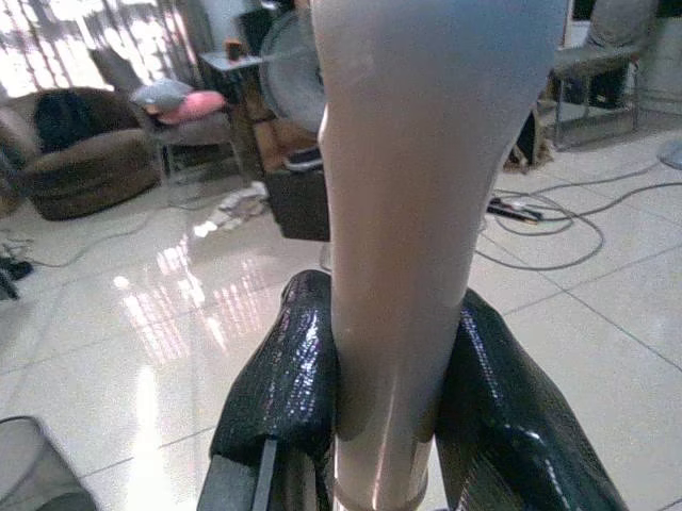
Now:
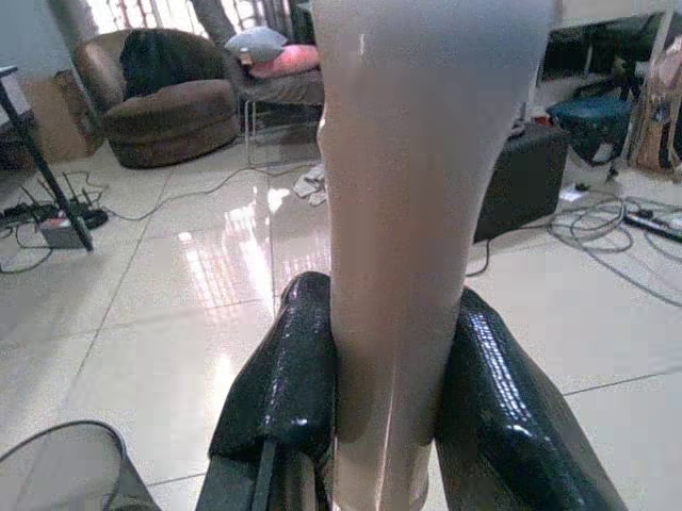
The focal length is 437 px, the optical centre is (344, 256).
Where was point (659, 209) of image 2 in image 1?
[509, 196]
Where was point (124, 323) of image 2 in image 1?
[54, 355]
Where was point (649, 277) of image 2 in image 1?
[497, 249]
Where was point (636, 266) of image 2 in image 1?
[489, 243]
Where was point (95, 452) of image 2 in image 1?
[26, 446]
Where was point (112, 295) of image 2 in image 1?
[41, 334]
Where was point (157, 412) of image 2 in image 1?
[88, 421]
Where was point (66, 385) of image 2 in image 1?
out of view
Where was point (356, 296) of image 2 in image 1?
on the gripper
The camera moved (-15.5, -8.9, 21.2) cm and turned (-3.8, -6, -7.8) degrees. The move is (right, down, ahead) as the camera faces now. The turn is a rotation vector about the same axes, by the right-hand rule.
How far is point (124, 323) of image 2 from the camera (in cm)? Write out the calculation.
Match in image 1: (54, 355)
Lens distortion: small
Corrected for the turn = (54, 355) rotated by (3.8, 6, 7.8) degrees = (110, 286)
Shift in y = 286 − 323 = -37 px
Pixels from centre = 286 − 256 = 30 px
Depth = (focal length × move down − pixels from centre × move ahead) ÷ shift = (437 × (-8.9) − 30 × 21.2) ÷ (-37) = (-3889.3 − 636) ÷ (-37) = -4525.3 ÷ (-37) = 122.3 cm
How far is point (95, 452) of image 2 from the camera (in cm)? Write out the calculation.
Match in image 1: (26, 446)
Lens distortion: small
Corrected for the turn = (26, 446) rotated by (3.8, 6, 7.8) degrees = (79, 364)
Shift in y = 364 − 452 = -88 px
Pixels from centre = 364 − 256 = 108 px
Depth = (focal length × move down − pixels from centre × move ahead) ÷ shift = (437 × (-8.9) − 108 × 21.2) ÷ (-88) = (-3889.3 − 2289.6) ÷ (-88) = -6178.9 ÷ (-88) = 70.2 cm
